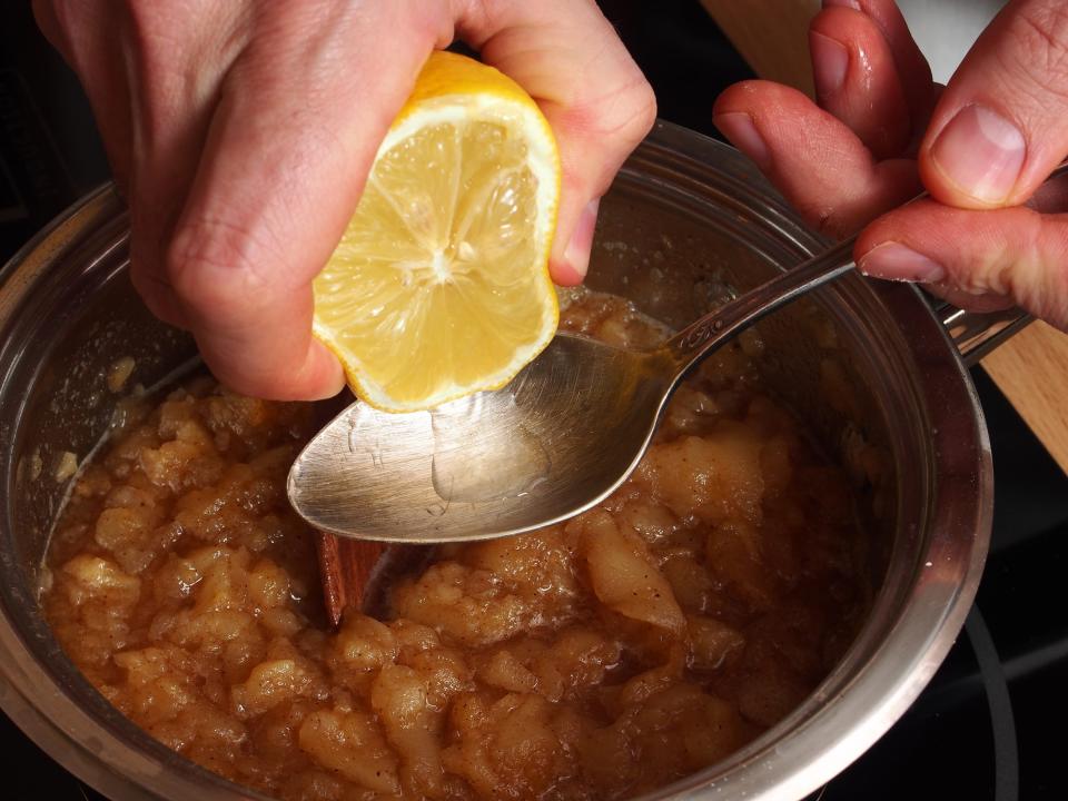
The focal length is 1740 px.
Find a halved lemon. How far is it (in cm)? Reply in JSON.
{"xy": [447, 246], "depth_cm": 29.3}
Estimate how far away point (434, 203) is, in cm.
28.6
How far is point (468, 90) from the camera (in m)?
0.271
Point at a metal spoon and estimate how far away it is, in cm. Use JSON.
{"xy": [520, 435], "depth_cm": 33.3}
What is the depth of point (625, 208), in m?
0.364
